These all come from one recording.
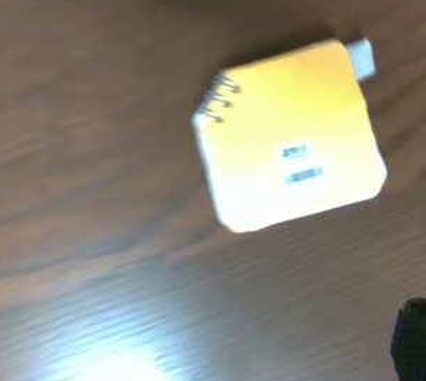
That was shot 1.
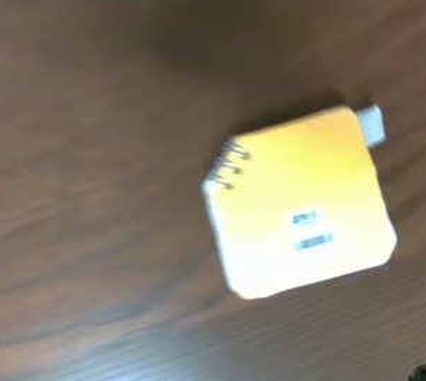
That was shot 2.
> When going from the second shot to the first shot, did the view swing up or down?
Down
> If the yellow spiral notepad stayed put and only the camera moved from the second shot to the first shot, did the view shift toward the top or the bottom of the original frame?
The bottom
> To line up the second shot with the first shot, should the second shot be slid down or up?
Up
